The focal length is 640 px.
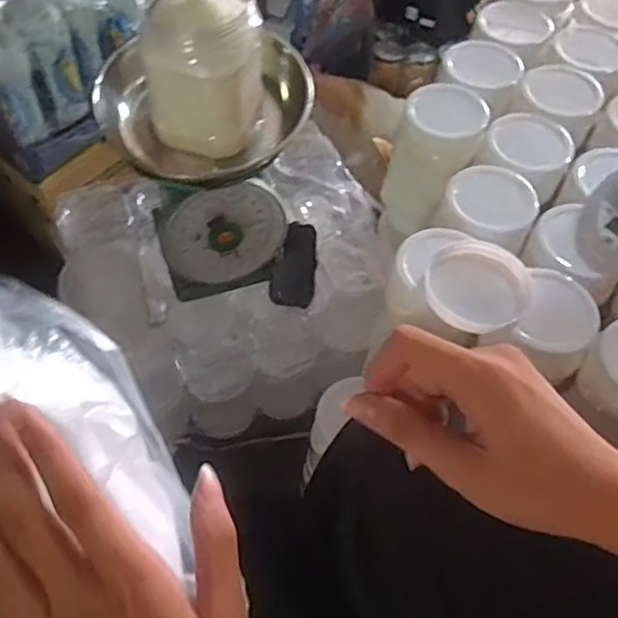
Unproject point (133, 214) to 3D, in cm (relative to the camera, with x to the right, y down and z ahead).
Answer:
(-23.0, -12.2, 82.7)

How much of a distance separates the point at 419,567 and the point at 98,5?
2.590ft

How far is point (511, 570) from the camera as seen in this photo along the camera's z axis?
1.371 feet

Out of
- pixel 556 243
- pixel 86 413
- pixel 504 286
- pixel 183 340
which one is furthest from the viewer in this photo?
pixel 183 340

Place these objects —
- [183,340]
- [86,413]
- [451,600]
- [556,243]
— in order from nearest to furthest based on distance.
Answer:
[86,413] → [451,600] → [556,243] → [183,340]

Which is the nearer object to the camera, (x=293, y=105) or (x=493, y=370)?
(x=493, y=370)

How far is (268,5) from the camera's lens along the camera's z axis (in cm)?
125.9

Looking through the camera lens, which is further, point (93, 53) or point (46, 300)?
point (93, 53)

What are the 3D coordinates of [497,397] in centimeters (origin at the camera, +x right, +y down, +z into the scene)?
(8.8, 4.3, 30.6)

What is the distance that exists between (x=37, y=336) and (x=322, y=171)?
2.142ft

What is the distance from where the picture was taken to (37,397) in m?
0.273

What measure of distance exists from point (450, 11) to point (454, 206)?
65.4cm

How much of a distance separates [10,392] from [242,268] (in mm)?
476

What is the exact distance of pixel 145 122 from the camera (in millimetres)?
611

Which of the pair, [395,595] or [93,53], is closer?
[395,595]

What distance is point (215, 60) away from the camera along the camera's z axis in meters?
0.535

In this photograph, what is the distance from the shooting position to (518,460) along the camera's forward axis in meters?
0.309

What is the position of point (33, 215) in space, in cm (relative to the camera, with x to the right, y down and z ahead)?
(-44.7, -14.9, 101.5)

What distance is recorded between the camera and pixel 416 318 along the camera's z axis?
61.4 centimetres

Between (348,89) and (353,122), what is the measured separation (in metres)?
0.065

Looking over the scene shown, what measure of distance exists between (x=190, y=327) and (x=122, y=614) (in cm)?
58.6

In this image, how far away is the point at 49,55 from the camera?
32.55 inches

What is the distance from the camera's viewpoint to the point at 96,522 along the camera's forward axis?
24.6cm
